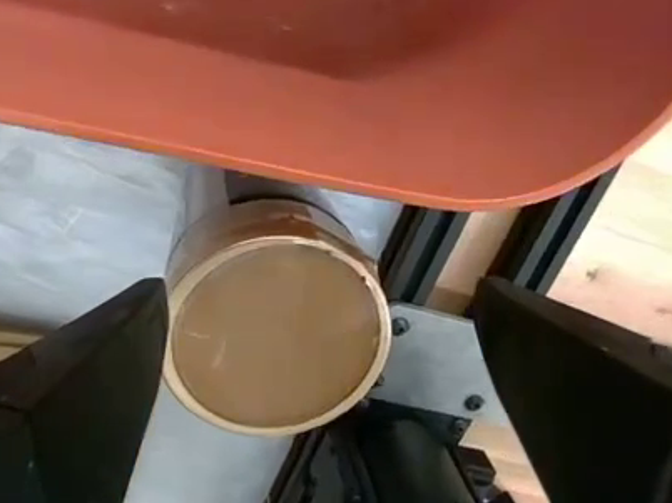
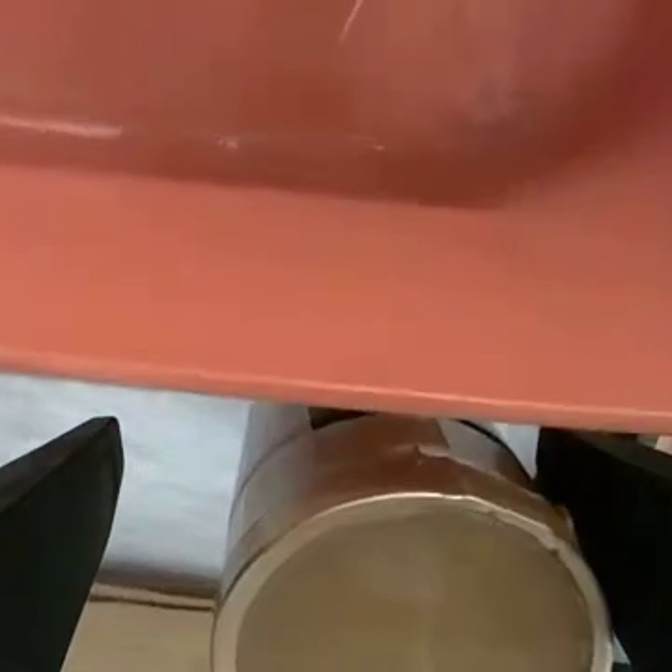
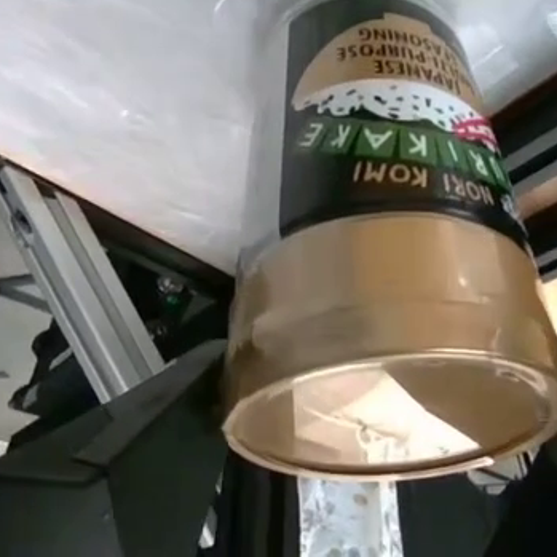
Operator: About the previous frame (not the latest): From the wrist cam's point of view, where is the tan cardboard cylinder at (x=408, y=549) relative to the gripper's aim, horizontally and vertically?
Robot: 7 millimetres right, 0 millimetres down.
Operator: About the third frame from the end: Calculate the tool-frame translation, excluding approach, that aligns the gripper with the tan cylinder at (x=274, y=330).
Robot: 10 millimetres left, 21 millimetres down.
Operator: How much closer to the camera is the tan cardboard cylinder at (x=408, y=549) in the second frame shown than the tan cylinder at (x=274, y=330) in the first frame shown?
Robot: 54 millimetres.
